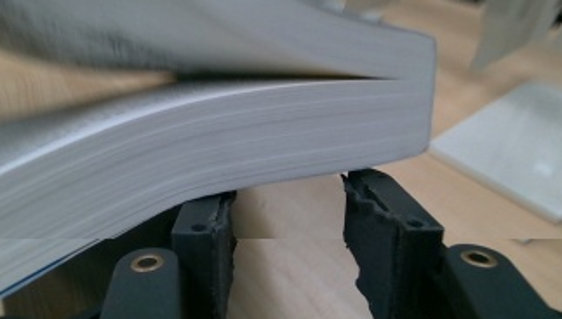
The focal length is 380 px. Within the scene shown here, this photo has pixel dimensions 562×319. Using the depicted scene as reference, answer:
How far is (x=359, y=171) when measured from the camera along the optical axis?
10.0cm

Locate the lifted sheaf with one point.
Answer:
[174,13]

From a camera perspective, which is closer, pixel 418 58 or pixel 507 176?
pixel 418 58

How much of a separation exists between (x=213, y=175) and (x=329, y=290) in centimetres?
11.2

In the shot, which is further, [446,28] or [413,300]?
[446,28]

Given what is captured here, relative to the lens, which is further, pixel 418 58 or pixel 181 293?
pixel 418 58

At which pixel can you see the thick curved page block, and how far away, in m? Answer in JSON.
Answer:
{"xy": [194, 161], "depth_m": 0.081}

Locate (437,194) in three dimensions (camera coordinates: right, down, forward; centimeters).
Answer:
(8.8, 2.0, 21.9)

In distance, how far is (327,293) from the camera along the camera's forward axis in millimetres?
171

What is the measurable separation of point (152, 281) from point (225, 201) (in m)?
0.03

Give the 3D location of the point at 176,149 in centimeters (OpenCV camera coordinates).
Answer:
(-2.2, -0.2, 7.9)

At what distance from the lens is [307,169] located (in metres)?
0.09

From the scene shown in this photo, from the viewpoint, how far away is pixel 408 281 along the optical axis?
2.93 inches

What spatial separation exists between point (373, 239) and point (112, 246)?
0.512ft

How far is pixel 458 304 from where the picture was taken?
6.2cm

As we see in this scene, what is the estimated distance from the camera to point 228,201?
8.6 centimetres

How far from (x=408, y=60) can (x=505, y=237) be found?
5.84 inches

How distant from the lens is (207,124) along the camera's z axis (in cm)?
7.9

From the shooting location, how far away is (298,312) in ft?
0.54
